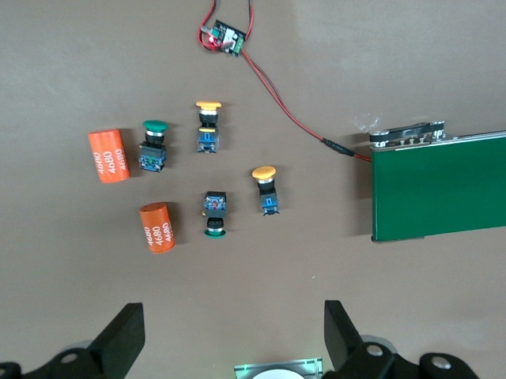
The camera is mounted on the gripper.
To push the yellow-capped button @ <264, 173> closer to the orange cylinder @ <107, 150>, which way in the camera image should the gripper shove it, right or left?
left
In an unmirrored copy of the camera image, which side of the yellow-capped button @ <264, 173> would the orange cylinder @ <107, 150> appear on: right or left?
left
